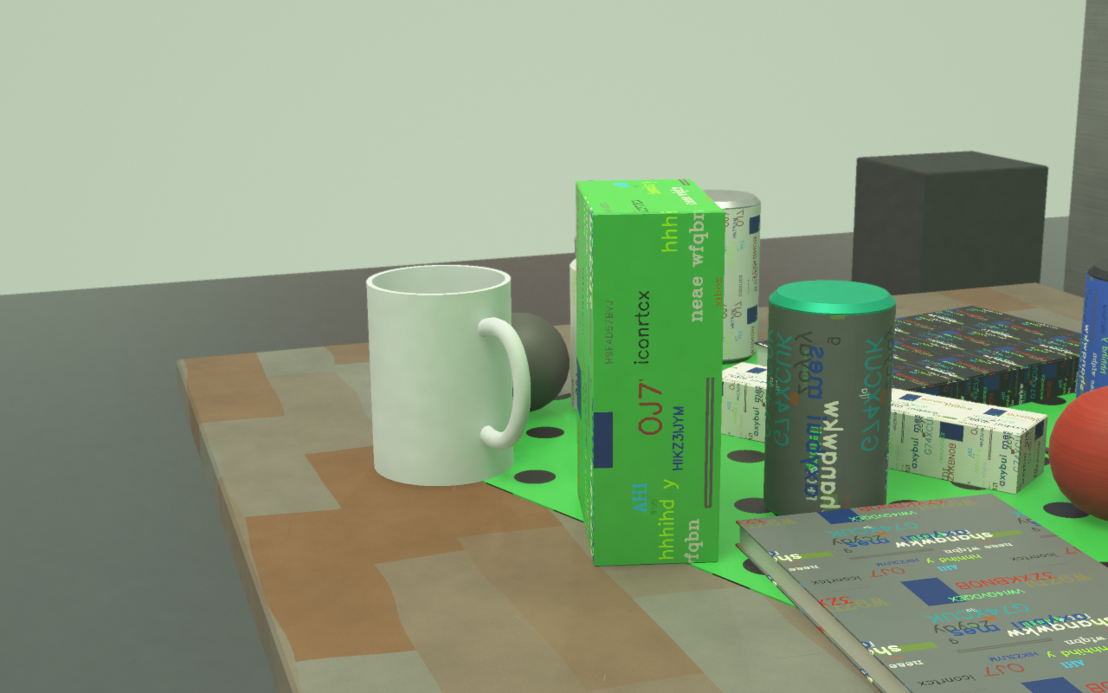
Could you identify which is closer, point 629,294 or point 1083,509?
point 629,294

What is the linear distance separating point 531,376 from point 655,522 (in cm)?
24.0

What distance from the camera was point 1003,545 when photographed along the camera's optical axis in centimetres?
72.8

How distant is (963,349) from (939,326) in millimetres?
68

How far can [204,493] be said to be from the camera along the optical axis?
313.2cm

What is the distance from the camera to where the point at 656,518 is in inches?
29.00

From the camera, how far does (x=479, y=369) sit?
0.848 meters

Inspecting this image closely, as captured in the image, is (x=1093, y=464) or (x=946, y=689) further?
(x=1093, y=464)

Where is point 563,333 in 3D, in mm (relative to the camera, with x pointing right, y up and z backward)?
(7, 11, -1208)

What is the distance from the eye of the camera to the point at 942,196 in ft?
11.086

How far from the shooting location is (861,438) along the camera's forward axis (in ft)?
2.535

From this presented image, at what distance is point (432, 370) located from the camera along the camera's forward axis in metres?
0.840

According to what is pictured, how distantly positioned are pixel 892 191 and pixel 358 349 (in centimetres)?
253.8

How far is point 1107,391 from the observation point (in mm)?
784

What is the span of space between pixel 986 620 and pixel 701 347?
0.591 feet

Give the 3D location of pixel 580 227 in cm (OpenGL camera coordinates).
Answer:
(1.4, 6.2, -77.4)

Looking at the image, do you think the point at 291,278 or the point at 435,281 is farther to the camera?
the point at 291,278
